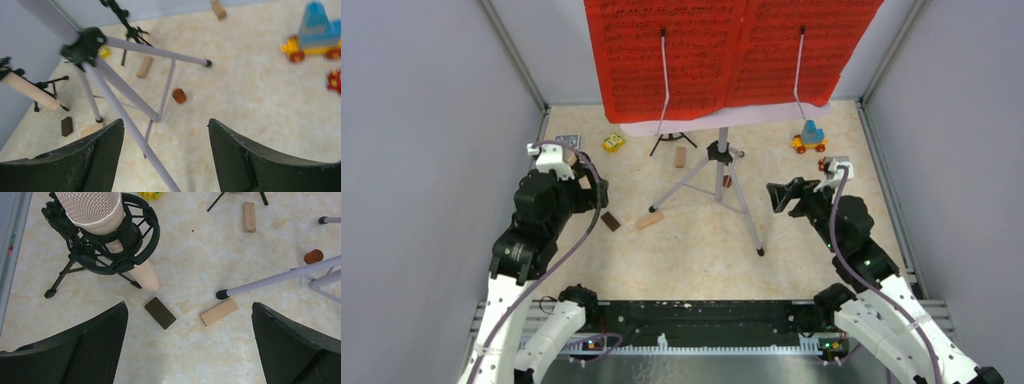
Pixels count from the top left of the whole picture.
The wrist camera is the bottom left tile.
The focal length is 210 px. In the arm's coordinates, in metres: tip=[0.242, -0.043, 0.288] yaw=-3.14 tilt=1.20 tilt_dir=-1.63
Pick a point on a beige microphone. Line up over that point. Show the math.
Beige microphone: at (93, 206)
Where the gripper would land: (168, 336)
Offset right in the picture ≈ -0.078 m
Offset up in the picture ≈ 0.080 m
Picture right, in the arm's axes = (cos(yaw), sin(yaw)) = (cos(-3.14), sin(-3.14)) = (-1.000, -0.002)
Picture up, in the arm's axes = (-sin(yaw), cos(yaw)) = (0.002, -1.000)
Move = offset right * picture right + offset up * picture up = -0.078 * (-1.000, -0.002) + 0.080 * (0.002, -1.000) = (0.078, -0.080) m
Target = tip + move = (0.242, -0.043) + (0.078, -0.080) = (0.320, -0.123) m
Distance to move = sqrt(0.078^2 + (-0.080)^2) = 0.112 m
Lined up to begin with (within 0.02 m)? 0.112 >= 0.02, so no
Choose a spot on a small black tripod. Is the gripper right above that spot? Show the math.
Small black tripod: at (68, 272)
Where the gripper would land: (168, 336)
Offset right in the picture ≈ -0.190 m
Offset up in the picture ≈ 0.107 m
Picture right, in the arm's axes = (cos(yaw), sin(yaw)) = (cos(-3.14), sin(-3.14)) = (-1.000, -0.002)
Picture up, in the arm's axes = (-sin(yaw), cos(yaw)) = (0.002, -1.000)
Move = offset right * picture right + offset up * picture up = -0.190 * (-1.000, -0.002) + 0.107 * (0.002, -1.000) = (0.190, -0.107) m
Target = tip + move = (0.242, -0.043) + (0.190, -0.107) = (0.432, -0.150) m
Distance to move = sqrt(0.190^2 + (-0.107)^2) = 0.218 m
Lined up (within 0.02 m)? 0.218 >= 0.02, so no
